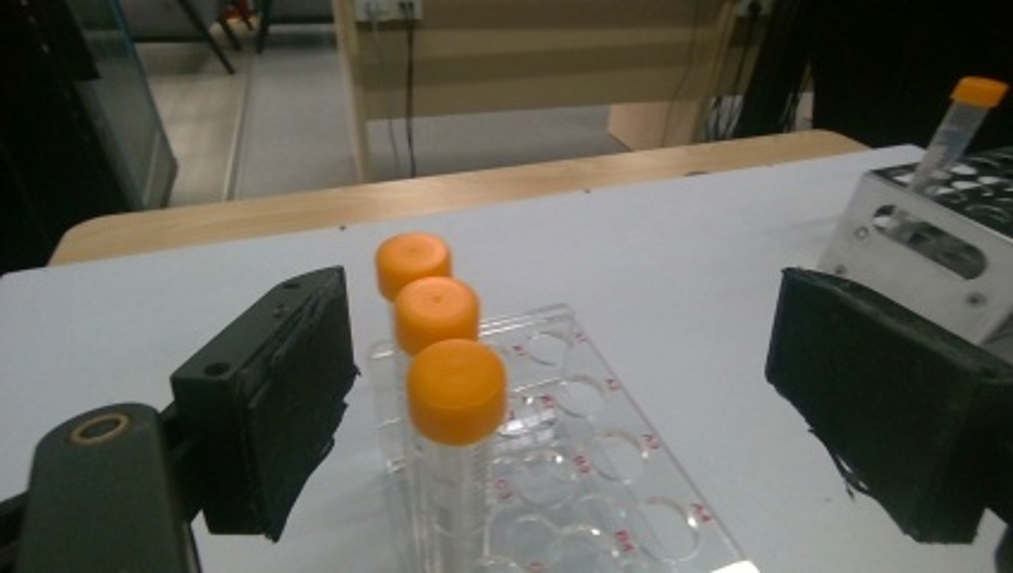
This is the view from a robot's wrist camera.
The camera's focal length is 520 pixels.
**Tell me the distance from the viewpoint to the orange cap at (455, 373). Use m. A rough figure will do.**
0.11

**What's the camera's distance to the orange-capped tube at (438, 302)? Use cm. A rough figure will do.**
12

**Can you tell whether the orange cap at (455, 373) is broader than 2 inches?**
no

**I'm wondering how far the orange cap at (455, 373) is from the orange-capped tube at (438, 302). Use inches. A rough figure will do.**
1

